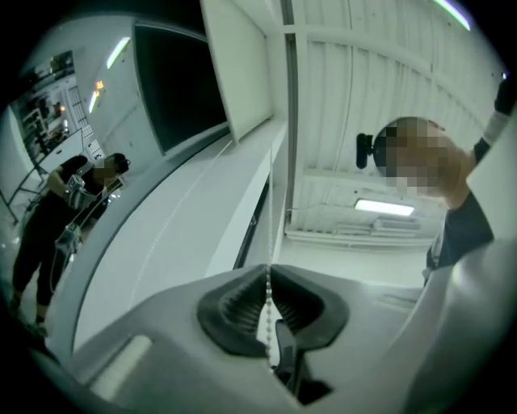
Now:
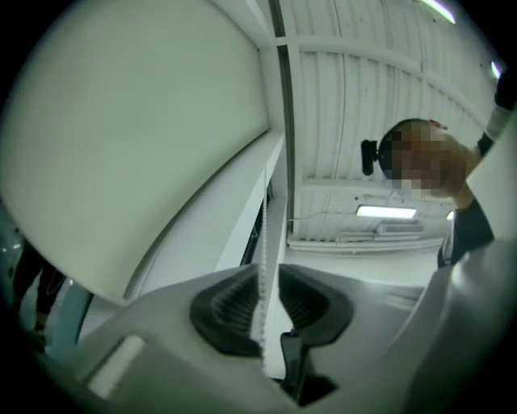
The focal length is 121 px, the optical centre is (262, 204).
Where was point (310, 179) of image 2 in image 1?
[311, 169]
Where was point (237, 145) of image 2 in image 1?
[239, 131]
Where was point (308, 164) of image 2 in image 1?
[310, 154]
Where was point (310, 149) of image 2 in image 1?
[313, 139]
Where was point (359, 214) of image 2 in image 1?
[358, 208]
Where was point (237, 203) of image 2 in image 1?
[238, 189]
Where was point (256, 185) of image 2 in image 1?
[257, 172]
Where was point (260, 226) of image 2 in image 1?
[259, 214]
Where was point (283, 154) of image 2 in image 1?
[285, 142]
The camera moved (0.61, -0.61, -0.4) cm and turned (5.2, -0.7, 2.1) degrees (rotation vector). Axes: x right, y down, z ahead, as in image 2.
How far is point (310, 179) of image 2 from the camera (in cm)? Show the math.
Same point in image 1: (311, 169)
Lens distortion: small
Without the rotation = (311, 169) rotated by (-5.2, 0.7, -2.1) degrees = (311, 179)
Shift in x = 311 - 310 = 1 px, too small to triangulate
Depth by eye: about 156.9 cm
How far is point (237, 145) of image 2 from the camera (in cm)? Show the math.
Same point in image 1: (239, 131)
Lens distortion: too large to triangulate
Depth by eye: about 51.4 cm
